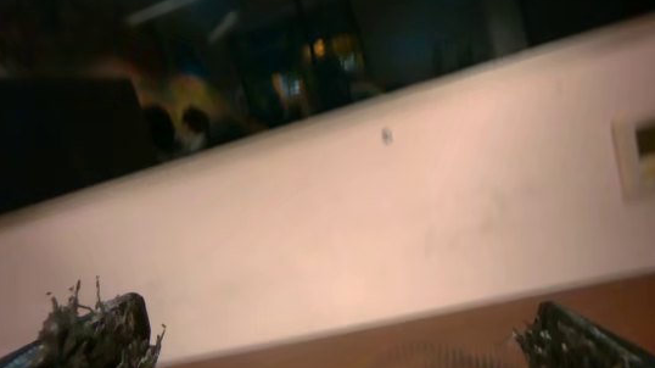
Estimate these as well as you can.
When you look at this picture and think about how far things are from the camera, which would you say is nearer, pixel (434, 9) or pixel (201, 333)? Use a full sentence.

Depth-wise, of pixel (434, 9) and pixel (201, 333), the nearer is pixel (434, 9).

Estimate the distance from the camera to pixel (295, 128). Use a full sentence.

The image puts pixel (295, 128) at a depth of 70.1 centimeters.

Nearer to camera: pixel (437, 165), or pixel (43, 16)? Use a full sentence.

Of pixel (437, 165) and pixel (43, 16), the lower depth value goes to pixel (437, 165).

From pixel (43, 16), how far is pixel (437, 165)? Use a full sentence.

The distance of pixel (43, 16) from pixel (437, 165) is about 79.8 centimeters.

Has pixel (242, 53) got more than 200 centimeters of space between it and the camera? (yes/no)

No

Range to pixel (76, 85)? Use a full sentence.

From where the picture was taken, pixel (76, 85) is about 79.6 centimeters away.

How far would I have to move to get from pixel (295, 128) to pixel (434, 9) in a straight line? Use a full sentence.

The Euclidean distance from pixel (295, 128) to pixel (434, 9) measures 30.9 centimeters.

